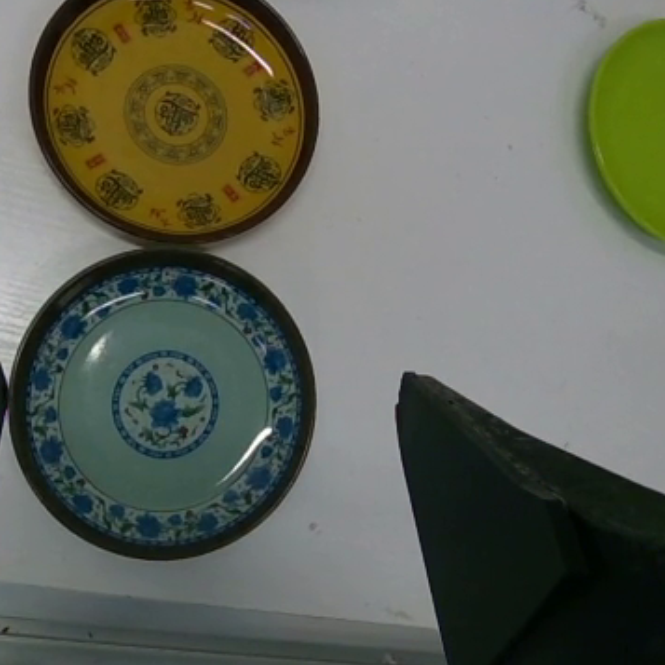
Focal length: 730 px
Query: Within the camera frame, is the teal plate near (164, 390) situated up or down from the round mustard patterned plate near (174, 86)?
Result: down
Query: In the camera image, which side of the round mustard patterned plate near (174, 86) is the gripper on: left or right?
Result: right
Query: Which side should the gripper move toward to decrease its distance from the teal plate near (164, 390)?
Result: left
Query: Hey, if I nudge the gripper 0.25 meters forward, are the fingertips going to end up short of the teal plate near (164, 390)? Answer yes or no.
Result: no
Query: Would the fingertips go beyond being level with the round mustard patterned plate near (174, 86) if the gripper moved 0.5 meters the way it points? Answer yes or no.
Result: yes
